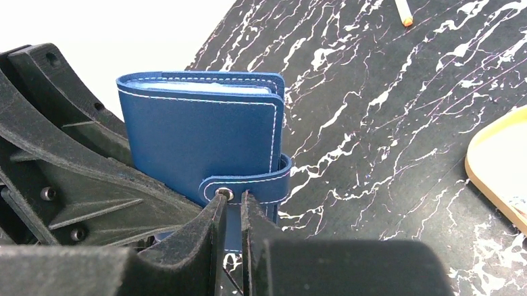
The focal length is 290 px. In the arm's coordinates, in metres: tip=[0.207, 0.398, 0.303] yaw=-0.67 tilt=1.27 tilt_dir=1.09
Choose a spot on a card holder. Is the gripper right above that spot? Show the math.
Card holder: pixel (204, 116)
Going straight down, the gripper lands at: (232, 200)
Offset right in the picture ~ 0.008 m (measured parallel to the ground, though from here the point appears left of the landing spot)
Offset up in the picture ~ 0.029 m
Picture right, in the arm's axes = (cos(yaw), sin(yaw)) = (cos(-0.67), sin(-0.67)) = (0.784, -0.621)
Picture up, in the arm's axes = (-sin(yaw), cos(yaw)) = (0.621, 0.784)
Move = offset right * picture right + offset up * picture up = 0.008 * (0.784, -0.621) + 0.029 * (0.621, 0.784) = (0.024, 0.018) m
New position = tip + move = (0.207, 0.398) + (0.024, 0.018) = (0.231, 0.416) m
Distance to move = sqrt(0.024**2 + 0.018**2) = 0.030 m
Lined up (within 0.02 m)? 0.030 >= 0.02, so no
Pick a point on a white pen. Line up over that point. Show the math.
White pen: pixel (403, 13)
Going straight down, the gripper lands at: (232, 200)
Offset right in the picture ~ 0.113 m
Offset up in the picture ~ 0.309 m
Picture right, in the arm's axes = (cos(yaw), sin(yaw)) = (cos(-0.67), sin(-0.67)) = (0.784, -0.621)
Picture up, in the arm's axes = (-sin(yaw), cos(yaw)) = (0.621, 0.784)
Move = offset right * picture right + offset up * picture up = 0.113 * (0.784, -0.621) + 0.309 * (0.621, 0.784) = (0.280, 0.172) m
New position = tip + move = (0.207, 0.398) + (0.280, 0.172) = (0.487, 0.570) m
Distance to move = sqrt(0.280**2 + 0.172**2) = 0.329 m
Lined up already (within 0.02 m)? 0.329 >= 0.02, so no
